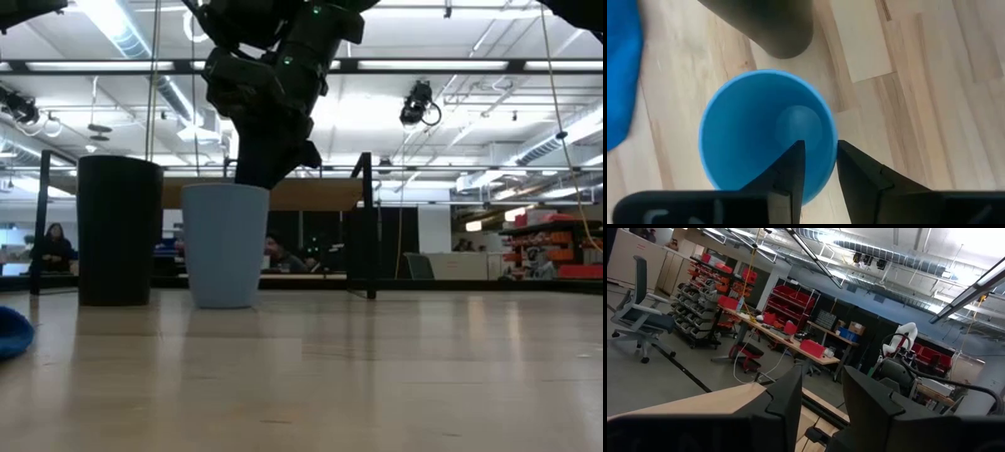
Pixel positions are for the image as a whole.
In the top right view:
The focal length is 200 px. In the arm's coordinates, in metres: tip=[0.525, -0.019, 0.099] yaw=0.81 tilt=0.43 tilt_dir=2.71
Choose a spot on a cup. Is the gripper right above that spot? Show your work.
Cup: at (766, 133)
Where the gripper would land: (829, 135)
Offset right in the image ≈ -0.057 m
Offset up in the image ≈ 0.002 m
Image right, in the arm's axes = (cos(yaw), sin(yaw)) = (cos(0.81), sin(0.81)) = (0.689, 0.724)
Image up, in the arm's axes = (-sin(yaw), cos(yaw)) = (-0.724, 0.689)
Move = offset right × image right + offset up × image up = -0.057 × (0.689, 0.724) + 0.002 × (-0.724, 0.689) = (-0.041, -0.040) m
Goal = tip + move = (0.525, -0.019) + (-0.041, -0.040) = (0.484, -0.059) m
Distance to move = √((-0.041)² + (-0.040)²) = 0.057 m
Lined up (within 0.02 m)? 0.057 ≥ 0.02, so no
